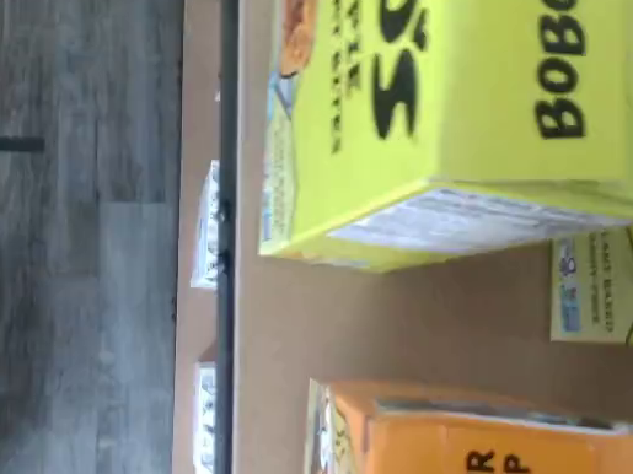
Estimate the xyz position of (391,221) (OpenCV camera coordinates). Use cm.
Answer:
(1.8, -0.4, 17.4)

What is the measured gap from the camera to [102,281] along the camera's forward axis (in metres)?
0.95

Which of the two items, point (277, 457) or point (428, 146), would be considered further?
point (277, 457)

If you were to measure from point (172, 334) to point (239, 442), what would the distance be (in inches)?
28.49

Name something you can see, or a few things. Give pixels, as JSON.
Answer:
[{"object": "orange box", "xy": [488, 472]}]

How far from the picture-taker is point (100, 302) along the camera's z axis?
0.95 m

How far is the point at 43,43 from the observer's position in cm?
97.7

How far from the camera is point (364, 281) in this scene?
28.0 cm

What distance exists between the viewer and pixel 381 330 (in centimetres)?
27.9

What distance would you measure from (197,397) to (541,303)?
22.29 inches

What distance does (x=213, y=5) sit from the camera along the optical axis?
953 mm

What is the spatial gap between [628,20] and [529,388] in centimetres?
17.9

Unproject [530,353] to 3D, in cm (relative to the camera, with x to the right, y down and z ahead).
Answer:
(8.3, 4.5, 28.9)

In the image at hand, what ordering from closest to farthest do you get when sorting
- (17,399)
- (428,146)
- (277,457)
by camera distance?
(428,146), (277,457), (17,399)

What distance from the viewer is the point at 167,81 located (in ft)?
3.30

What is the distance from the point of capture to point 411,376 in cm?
27.9

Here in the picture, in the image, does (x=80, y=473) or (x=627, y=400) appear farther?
(x=80, y=473)

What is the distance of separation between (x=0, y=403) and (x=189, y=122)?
0.42 meters
